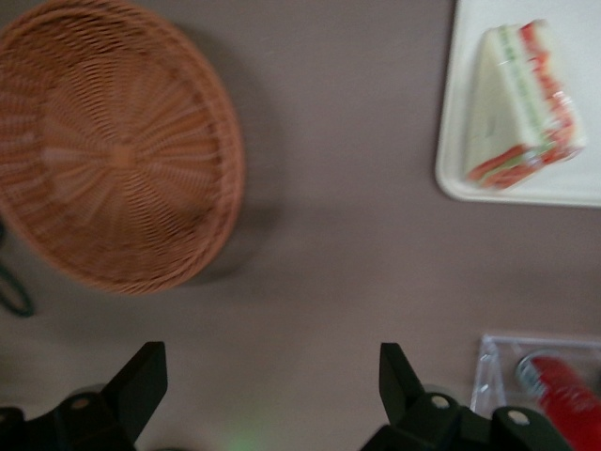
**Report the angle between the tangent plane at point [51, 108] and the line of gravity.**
89°.

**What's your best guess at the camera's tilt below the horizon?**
73°.

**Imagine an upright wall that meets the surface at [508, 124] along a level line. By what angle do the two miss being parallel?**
6°.

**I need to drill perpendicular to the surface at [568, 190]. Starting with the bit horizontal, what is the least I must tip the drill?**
89°.

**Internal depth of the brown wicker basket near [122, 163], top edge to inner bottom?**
4 cm.

